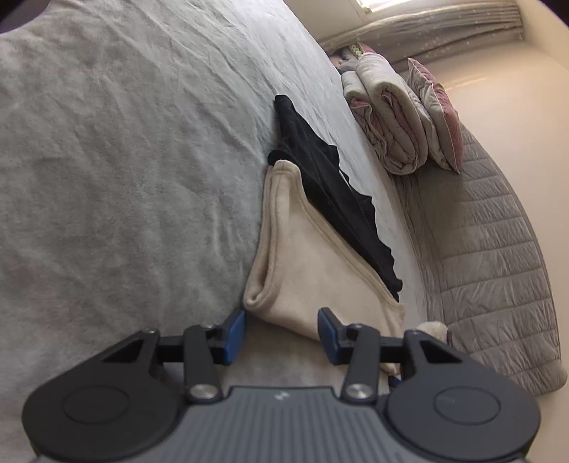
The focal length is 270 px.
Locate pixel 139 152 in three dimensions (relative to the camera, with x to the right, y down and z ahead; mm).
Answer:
(-76, -52, 121)

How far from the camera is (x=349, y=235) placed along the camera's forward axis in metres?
0.333

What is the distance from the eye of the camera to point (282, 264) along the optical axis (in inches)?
6.90

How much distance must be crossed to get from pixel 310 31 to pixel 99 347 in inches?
103.19

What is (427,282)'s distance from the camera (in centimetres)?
96.3

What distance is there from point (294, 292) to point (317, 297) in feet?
0.124

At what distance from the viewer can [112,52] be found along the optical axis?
10.9cm

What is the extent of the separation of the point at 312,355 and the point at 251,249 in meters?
0.100

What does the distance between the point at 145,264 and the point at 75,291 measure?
0.122 ft

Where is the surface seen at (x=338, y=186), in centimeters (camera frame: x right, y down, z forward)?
(8.5, -9.6, 38.2)

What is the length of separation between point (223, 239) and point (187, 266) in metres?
0.035

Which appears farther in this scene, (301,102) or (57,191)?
(301,102)

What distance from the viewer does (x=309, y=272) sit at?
0.230 meters

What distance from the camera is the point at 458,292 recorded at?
901 mm

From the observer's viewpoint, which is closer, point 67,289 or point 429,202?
point 67,289

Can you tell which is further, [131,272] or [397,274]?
[397,274]

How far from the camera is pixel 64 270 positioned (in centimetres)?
7.8

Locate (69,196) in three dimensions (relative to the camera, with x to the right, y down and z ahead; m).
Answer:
(-0.090, -0.023, 0.085)

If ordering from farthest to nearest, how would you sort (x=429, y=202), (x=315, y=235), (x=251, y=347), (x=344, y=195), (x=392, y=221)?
(x=429, y=202) > (x=392, y=221) > (x=344, y=195) > (x=315, y=235) > (x=251, y=347)

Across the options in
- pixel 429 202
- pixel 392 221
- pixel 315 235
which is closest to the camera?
pixel 315 235

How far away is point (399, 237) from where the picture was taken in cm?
83.7

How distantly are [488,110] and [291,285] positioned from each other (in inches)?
82.54

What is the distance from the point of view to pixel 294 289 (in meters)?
0.197
